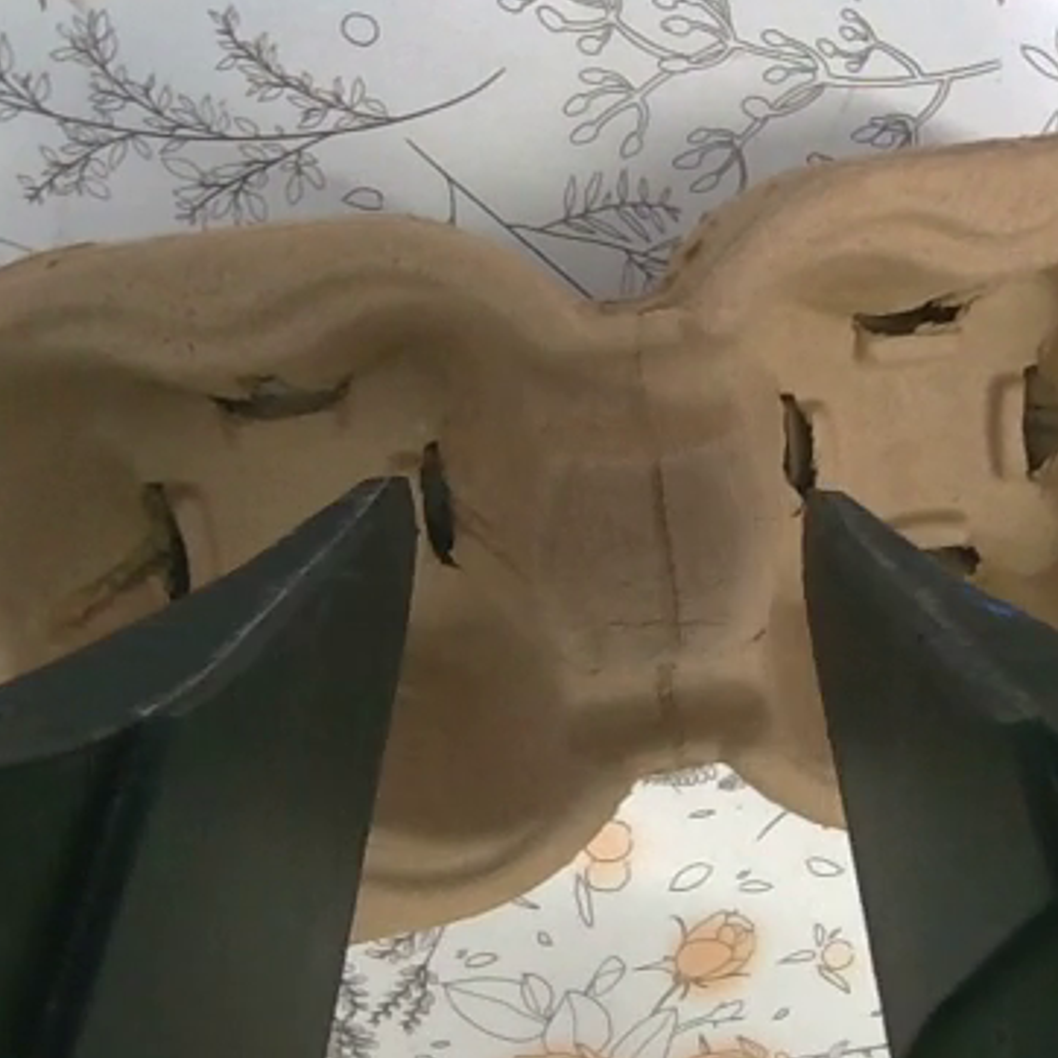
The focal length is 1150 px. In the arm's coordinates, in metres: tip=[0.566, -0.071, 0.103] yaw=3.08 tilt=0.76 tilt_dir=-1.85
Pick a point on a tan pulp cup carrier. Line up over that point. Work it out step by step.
Tan pulp cup carrier: at (1056, 352)
Going straight down, the gripper lands at: (583, 487)
Error right in the image ≈ 0.086 m
Error up in the image ≈ 0.015 m
Image right, in the arm's axes = (cos(yaw), sin(yaw)) = (cos(3.08), sin(3.08)) = (-0.998, 0.062)
Image up, in the arm's axes = (-sin(yaw), cos(yaw)) = (-0.062, -0.998)
Move = error right * image right + error up * image up = 0.086 * (-0.998, 0.062) + 0.015 * (-0.062, -0.998) = (-0.087, -0.010) m
Goal = tip + move = (0.566, -0.071) + (-0.087, -0.010) = (0.479, -0.081) m
Length of the move = sqrt((-0.087)^2 + (-0.010)^2) = 0.088 m
Lined up before moving (within 0.02 m)? 0.088 >= 0.02, so no
